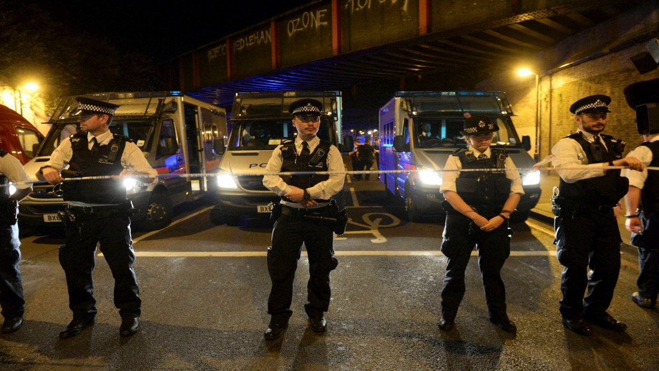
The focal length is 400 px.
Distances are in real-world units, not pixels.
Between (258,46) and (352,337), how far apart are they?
14.3m

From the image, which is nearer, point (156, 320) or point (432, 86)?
point (156, 320)

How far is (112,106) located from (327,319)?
2696 mm

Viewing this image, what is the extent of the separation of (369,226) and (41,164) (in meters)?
5.70

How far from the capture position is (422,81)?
17.8m

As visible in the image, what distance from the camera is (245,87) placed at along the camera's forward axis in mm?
18219

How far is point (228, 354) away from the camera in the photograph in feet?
9.81

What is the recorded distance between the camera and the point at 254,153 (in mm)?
7137

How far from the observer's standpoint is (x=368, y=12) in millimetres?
12016

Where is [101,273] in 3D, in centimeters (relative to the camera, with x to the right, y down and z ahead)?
(-281, 109, 488)

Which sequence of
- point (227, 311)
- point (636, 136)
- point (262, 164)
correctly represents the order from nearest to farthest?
1. point (227, 311)
2. point (262, 164)
3. point (636, 136)

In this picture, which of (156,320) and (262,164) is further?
(262,164)

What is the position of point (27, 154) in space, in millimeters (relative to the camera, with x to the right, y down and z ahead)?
(-6646, -676, 8688)

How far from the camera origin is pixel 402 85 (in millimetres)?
18438

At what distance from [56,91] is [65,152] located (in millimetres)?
12361

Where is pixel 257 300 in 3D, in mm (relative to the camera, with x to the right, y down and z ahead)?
(-732, 1163, 4004)

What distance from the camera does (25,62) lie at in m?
11.9

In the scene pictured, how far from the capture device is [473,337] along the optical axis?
125 inches

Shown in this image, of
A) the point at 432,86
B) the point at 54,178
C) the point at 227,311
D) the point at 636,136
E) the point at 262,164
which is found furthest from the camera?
the point at 432,86

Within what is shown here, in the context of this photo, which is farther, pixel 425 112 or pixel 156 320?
pixel 425 112

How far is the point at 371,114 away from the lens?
101 ft

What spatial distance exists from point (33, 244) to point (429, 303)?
6.33 m

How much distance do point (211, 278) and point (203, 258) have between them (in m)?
0.93
